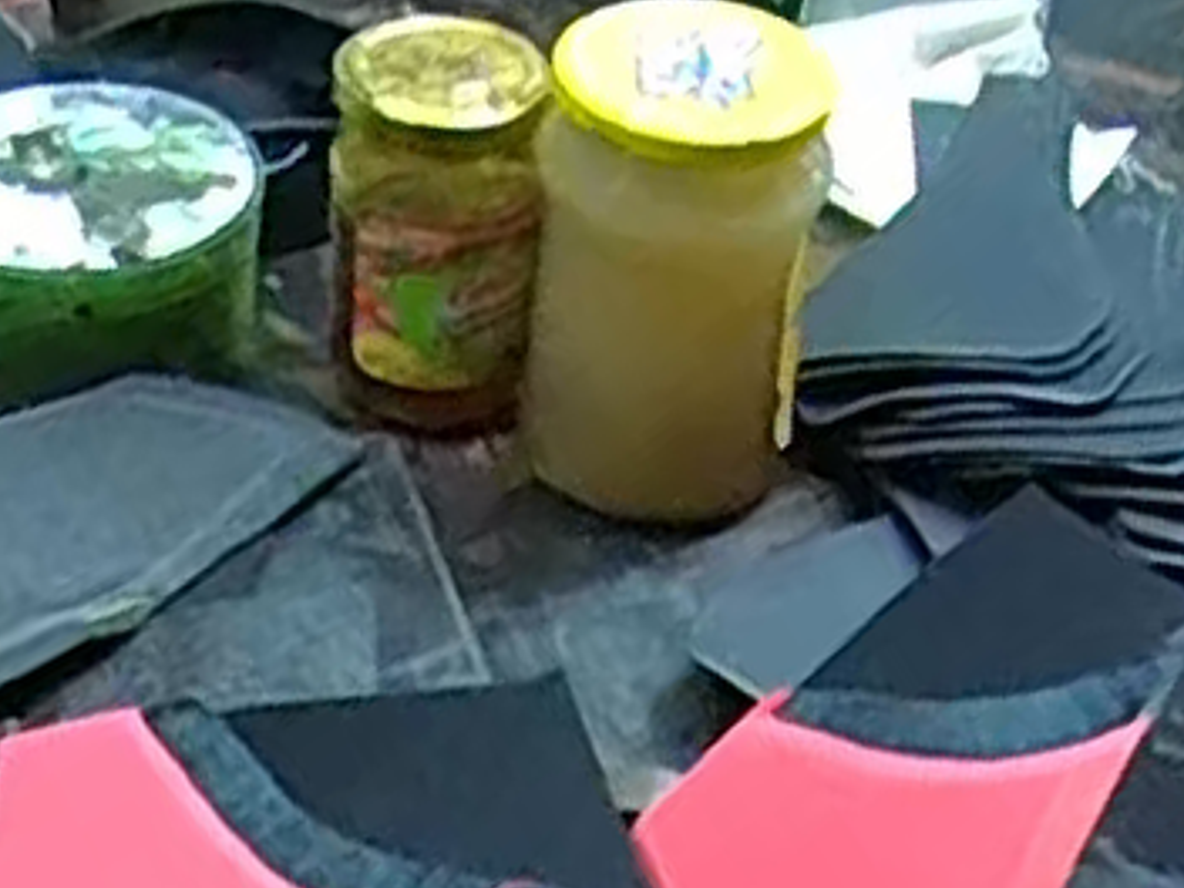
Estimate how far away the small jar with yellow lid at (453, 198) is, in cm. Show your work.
Edge pixels: (447, 14), (436, 436)
True span ≈ 12.0 cm
Span in pixels = √((447 − 436)² + (436 − 14)²) = 422 px
Focal length ≈ 2060 px
Distance = focal length × true span ÷ span in pixels = 2060 × 12.0 ÷ 422 = 58.6 cm
